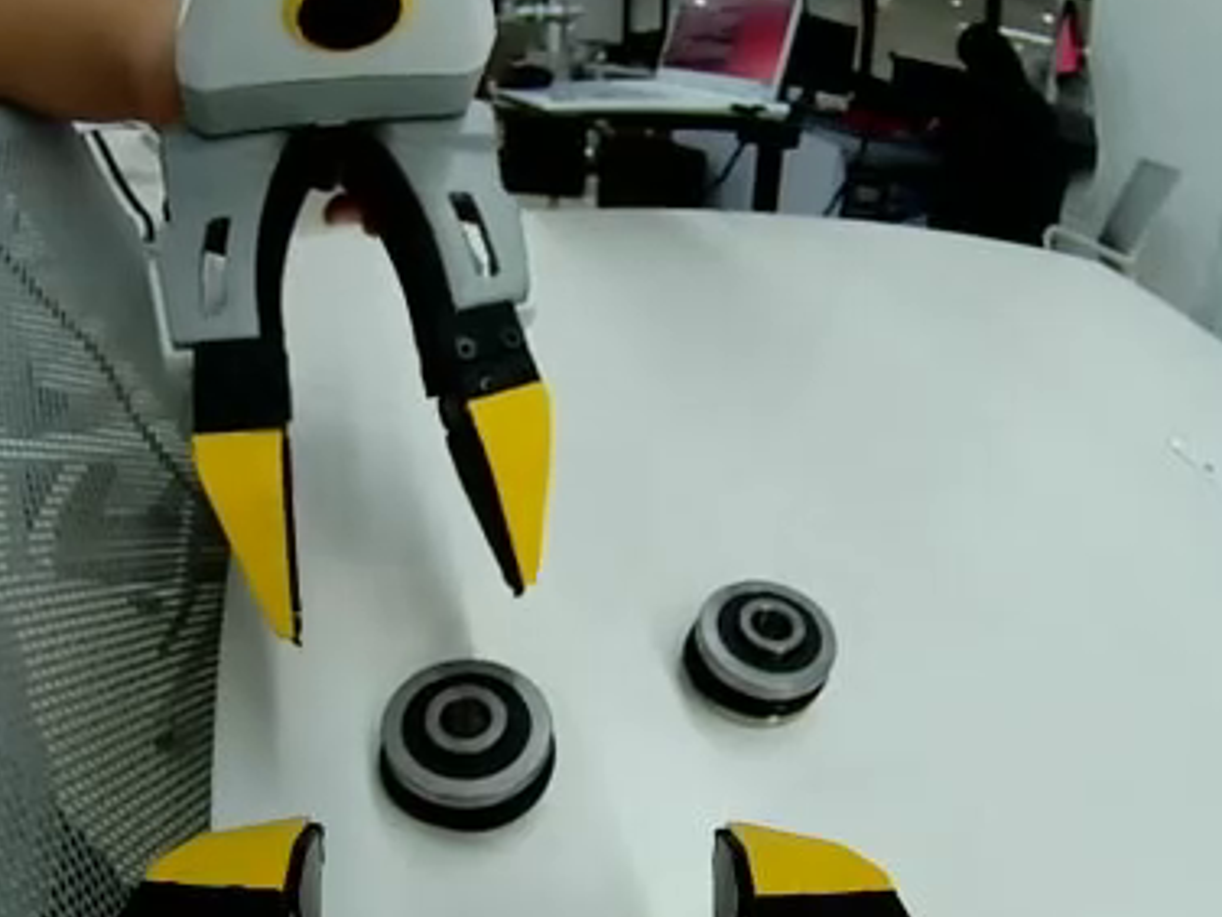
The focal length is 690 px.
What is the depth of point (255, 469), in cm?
14.2
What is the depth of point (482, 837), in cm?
15.2
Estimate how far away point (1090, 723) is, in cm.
16.5
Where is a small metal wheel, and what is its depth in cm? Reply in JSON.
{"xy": [463, 726], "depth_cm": 15.7}
